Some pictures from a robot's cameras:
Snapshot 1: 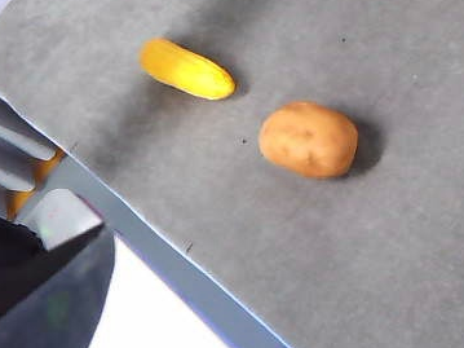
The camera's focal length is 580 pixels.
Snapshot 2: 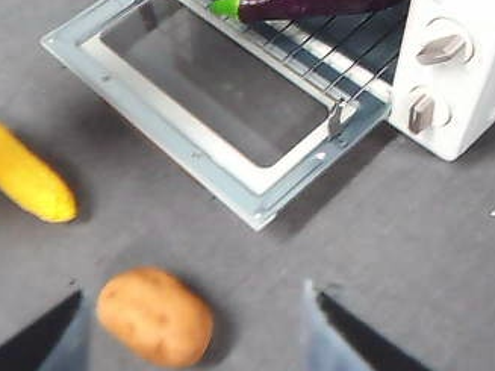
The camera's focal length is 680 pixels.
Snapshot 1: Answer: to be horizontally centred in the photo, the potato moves left.
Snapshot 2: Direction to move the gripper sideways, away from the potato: right.
